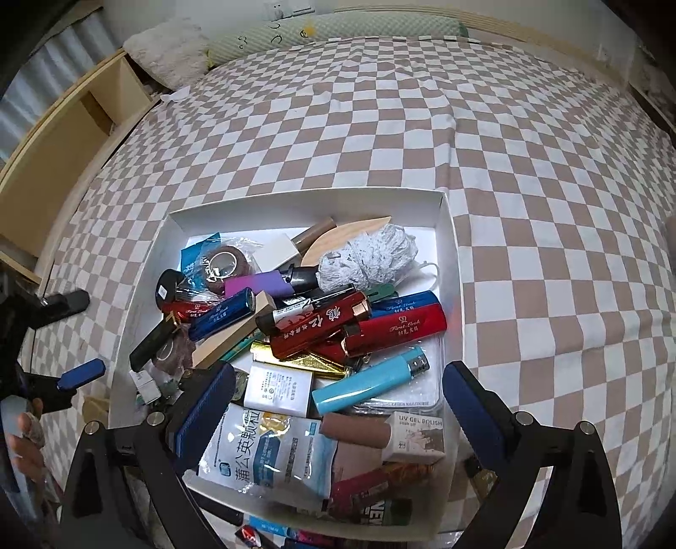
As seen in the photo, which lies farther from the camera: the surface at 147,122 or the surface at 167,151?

the surface at 147,122

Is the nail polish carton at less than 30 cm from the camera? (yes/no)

yes

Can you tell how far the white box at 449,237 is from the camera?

19.2 cm

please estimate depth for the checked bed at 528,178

24.6 cm

